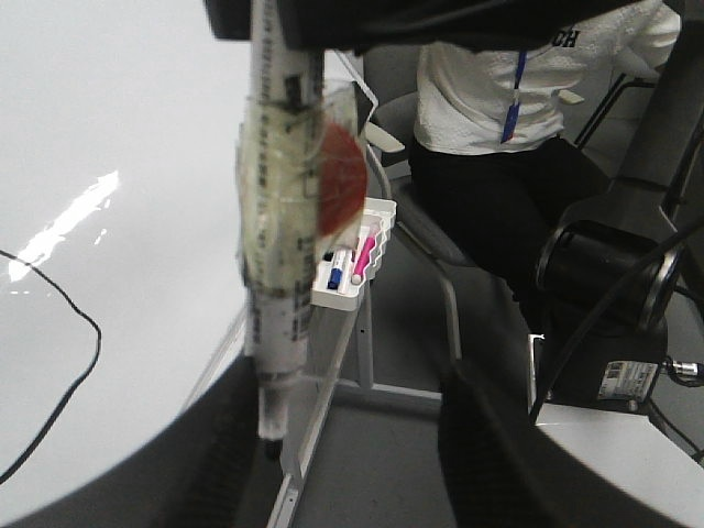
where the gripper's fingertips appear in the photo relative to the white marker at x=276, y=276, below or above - below
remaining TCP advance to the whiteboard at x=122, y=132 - 35 cm
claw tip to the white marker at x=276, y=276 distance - 3 cm
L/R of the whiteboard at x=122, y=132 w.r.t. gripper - left
